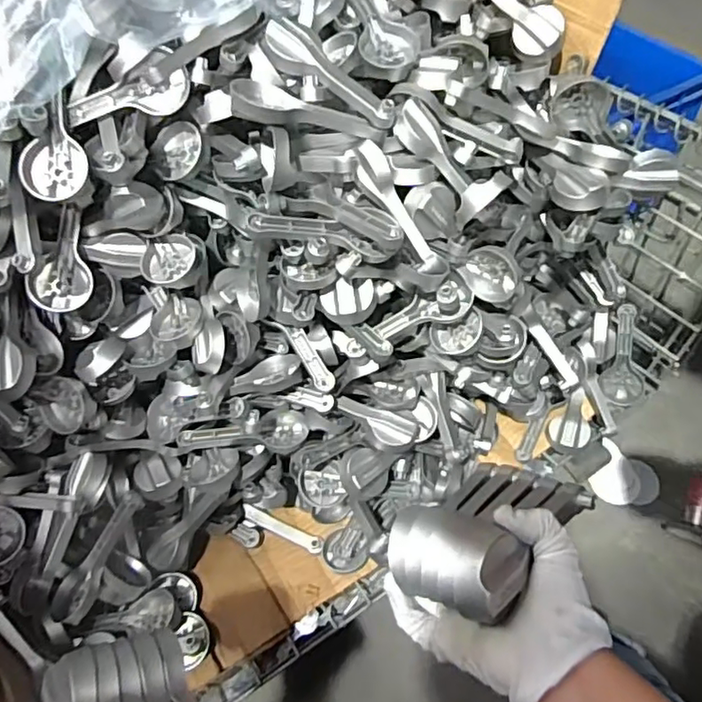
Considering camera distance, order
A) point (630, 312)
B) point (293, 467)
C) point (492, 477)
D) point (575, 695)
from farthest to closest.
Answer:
point (630, 312) → point (293, 467) → point (492, 477) → point (575, 695)

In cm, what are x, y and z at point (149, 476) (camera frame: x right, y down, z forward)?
(-22.6, 14.1, 65.6)

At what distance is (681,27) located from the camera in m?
1.97

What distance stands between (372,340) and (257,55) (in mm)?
282

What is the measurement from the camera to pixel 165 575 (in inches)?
27.23

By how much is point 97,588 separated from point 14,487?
13.5 cm

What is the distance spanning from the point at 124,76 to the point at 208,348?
26.2cm

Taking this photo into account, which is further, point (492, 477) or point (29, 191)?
point (29, 191)

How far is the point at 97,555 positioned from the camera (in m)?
0.62

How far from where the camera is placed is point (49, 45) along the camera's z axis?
1.591 feet

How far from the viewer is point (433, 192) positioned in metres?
0.55

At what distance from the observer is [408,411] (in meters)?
0.67

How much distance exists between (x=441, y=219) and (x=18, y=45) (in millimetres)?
389

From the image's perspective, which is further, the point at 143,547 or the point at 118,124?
the point at 143,547

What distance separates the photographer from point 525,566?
354mm

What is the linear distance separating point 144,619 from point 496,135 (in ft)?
2.09

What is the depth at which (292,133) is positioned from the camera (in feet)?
1.78

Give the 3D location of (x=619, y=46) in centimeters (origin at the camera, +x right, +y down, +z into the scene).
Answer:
(49.7, -56.4, 108.2)

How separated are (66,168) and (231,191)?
15.0 centimetres

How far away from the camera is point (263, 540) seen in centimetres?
74.0

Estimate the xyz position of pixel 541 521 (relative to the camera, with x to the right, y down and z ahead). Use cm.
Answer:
(11.7, 10.5, 36.0)

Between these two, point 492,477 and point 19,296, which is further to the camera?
point 19,296

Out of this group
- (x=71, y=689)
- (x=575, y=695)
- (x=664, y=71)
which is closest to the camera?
(x=575, y=695)
